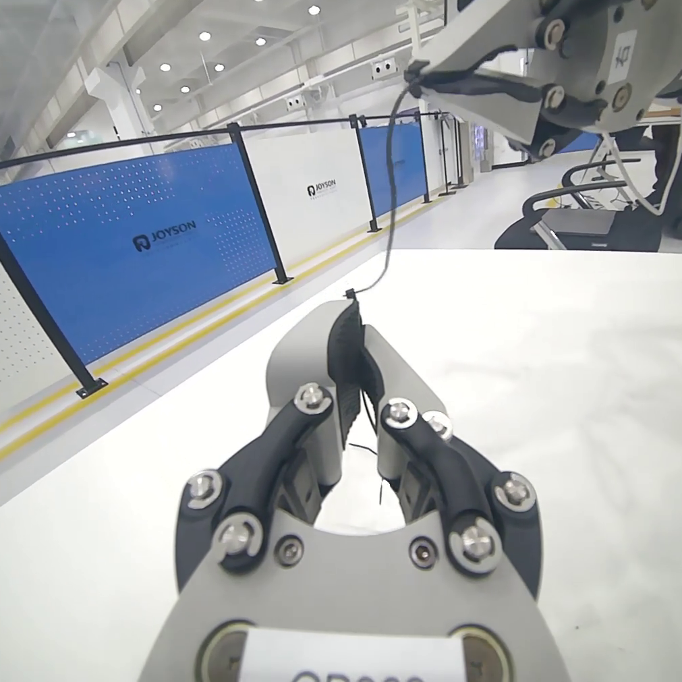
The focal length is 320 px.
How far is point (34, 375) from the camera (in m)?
1.49
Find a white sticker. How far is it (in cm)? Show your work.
Pixel: (624, 50)
Edge pixels: (616, 82), (628, 31)
Size in pixels = sqrt((628 - 616)**2 + (82 - 31)**2) = 52 px
Actual size ~ 2.0 cm
Depth = focal length * actual size / size in pixels = 320 * 2.0 / 52 = 12.3 cm
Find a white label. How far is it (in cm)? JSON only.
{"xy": [276, 656], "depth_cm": 4.5}
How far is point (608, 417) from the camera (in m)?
0.25
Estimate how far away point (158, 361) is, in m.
1.87
